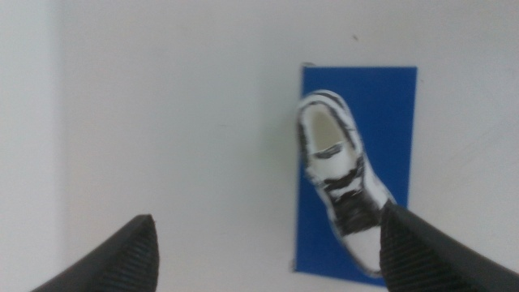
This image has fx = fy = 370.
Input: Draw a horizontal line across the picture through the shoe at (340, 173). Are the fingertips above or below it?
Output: below
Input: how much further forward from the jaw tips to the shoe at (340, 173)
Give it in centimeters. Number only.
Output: 16.0
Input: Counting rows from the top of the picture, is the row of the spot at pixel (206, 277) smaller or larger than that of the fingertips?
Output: larger
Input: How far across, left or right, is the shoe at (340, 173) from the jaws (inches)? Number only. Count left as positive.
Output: -2.4
